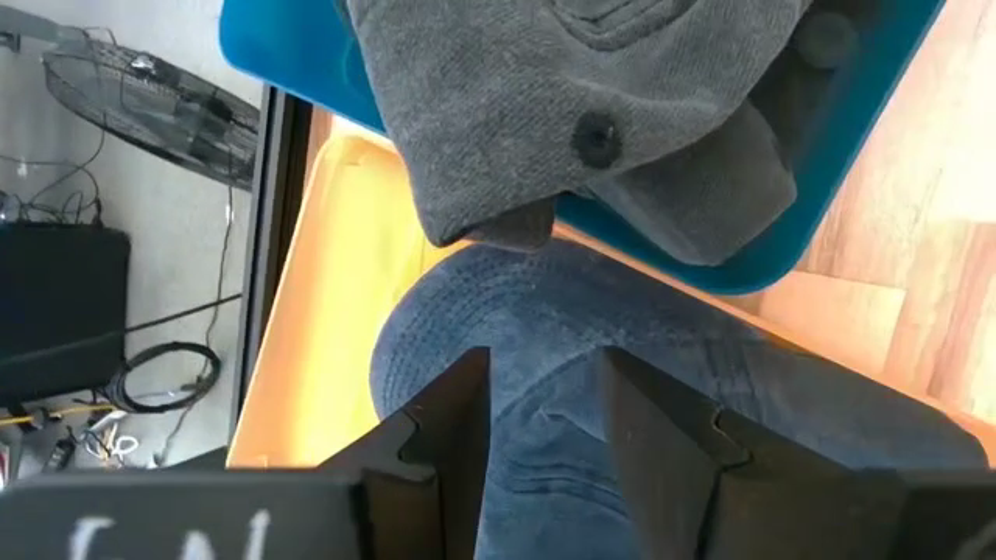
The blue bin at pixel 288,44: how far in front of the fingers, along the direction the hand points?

About 16.1 cm.

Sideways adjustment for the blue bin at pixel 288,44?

Left by 11.1 cm.

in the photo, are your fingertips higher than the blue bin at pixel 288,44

No.

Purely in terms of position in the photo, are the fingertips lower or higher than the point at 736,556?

Higher.

